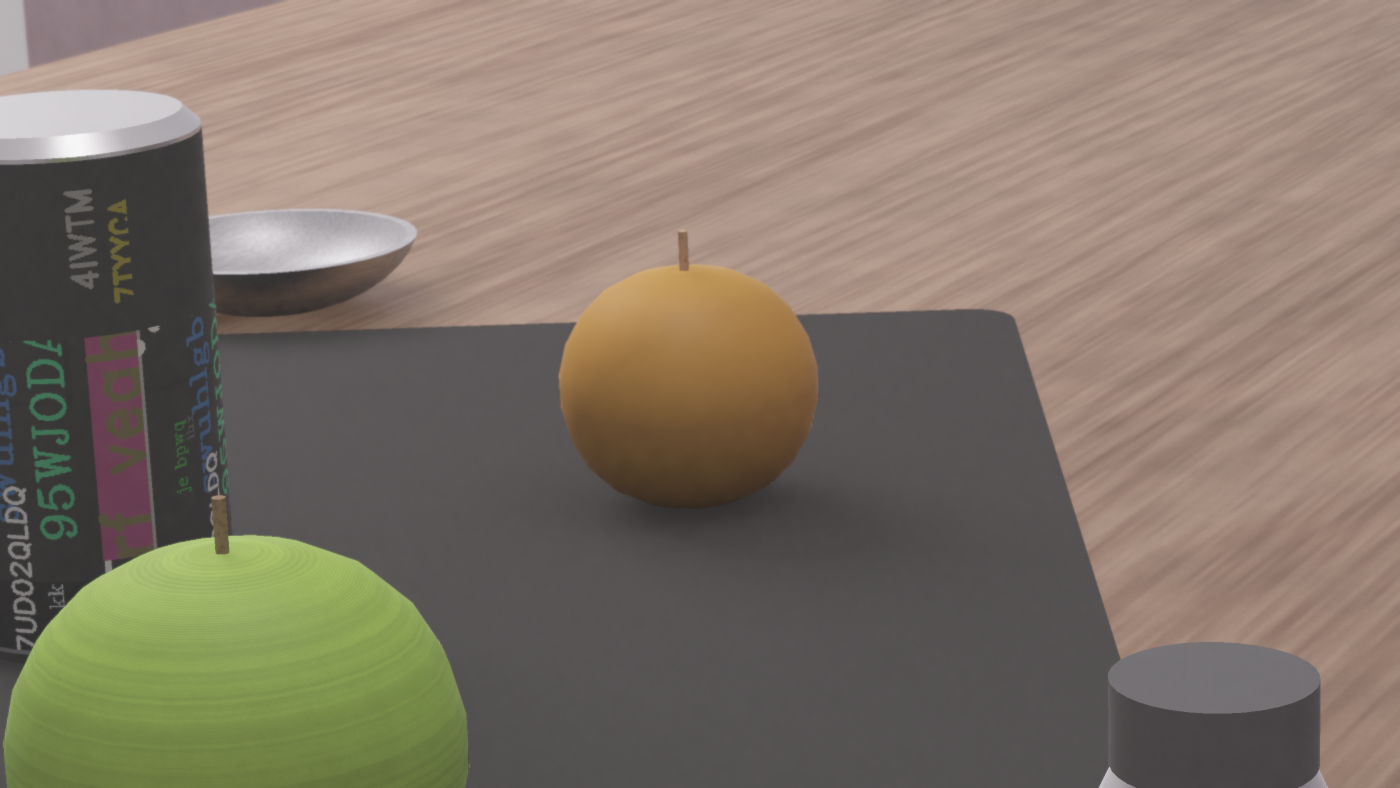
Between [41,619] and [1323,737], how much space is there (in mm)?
286

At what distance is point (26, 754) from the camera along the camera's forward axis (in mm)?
617

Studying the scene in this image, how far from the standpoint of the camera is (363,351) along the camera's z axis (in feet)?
3.534

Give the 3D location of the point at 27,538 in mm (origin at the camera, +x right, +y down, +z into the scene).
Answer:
(-151, 32, 796)

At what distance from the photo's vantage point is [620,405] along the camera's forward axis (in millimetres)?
878

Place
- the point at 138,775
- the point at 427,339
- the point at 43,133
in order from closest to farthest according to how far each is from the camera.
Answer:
the point at 138,775
the point at 43,133
the point at 427,339

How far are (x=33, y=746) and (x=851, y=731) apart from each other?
19.9 cm

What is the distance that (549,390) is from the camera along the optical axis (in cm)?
102.5

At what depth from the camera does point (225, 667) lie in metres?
0.604

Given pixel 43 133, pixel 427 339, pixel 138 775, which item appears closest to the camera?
pixel 138 775

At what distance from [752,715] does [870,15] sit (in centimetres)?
93.0

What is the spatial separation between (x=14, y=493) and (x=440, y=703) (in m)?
0.201

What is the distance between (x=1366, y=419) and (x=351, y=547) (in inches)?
11.05

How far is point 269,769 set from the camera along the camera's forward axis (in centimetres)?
60.1

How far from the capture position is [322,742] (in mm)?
604

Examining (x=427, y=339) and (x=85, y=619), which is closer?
(x=85, y=619)

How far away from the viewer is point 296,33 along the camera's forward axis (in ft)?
5.467

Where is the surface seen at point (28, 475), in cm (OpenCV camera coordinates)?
(-15.0, 1.8, 79.2)

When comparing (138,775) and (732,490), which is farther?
(732,490)

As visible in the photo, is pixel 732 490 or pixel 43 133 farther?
pixel 732 490

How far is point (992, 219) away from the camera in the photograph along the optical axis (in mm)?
1223

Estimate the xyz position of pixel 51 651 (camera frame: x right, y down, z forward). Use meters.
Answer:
(-0.113, 0.045, 0.621)

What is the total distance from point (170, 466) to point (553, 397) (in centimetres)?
23.0
